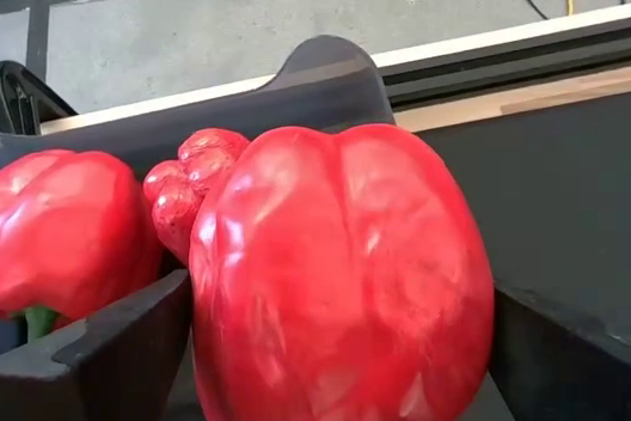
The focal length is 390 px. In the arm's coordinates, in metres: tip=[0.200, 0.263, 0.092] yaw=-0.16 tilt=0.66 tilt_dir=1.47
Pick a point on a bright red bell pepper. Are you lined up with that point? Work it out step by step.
Bright red bell pepper: at (345, 263)
Spot straight below the gripper: (330, 287)
Offset right in the picture: about 0.002 m
Offset up in the picture: about 0.000 m
Picture right, in the arm's axes = (cos(yaw), sin(yaw)) = (cos(-0.16), sin(-0.16)) = (0.987, -0.159)
Picture up, in the arm's axes = (-sin(yaw), cos(yaw)) = (0.159, 0.987)
Move = offset right * picture right + offset up * picture up = 0.002 * (0.987, -0.159) + 0.000 * (0.159, 0.987) = (0.002, 0.000) m
New position = tip + move = (0.200, 0.263) + (0.002, 0.000) = (0.202, 0.263) m
Length of the move = sqrt(0.002^2 + 0.000^2) = 0.002 m
Lined up (within 0.02 m)? 0.002 < 0.02, so yes
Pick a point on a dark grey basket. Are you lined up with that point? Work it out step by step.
Dark grey basket: at (322, 72)
Spot straight below the gripper: (330, 287)
Offset right in the picture: about 0.000 m
Offset up in the picture: about 0.089 m
Picture right, in the arm's axes = (cos(yaw), sin(yaw)) = (cos(-0.16), sin(-0.16)) = (0.987, -0.159)
Picture up, in the arm's axes = (-sin(yaw), cos(yaw)) = (0.159, 0.987)
Move = offset right * picture right + offset up * picture up = 0.000 * (0.987, -0.159) + 0.089 * (0.159, 0.987) = (0.014, 0.088) m
New position = tip + move = (0.200, 0.263) + (0.014, 0.088) = (0.214, 0.351) m
Length of the move = sqrt(0.014^2 + 0.088^2) = 0.089 m
Lined up (within 0.02 m)? 0.089 >= 0.02, so no
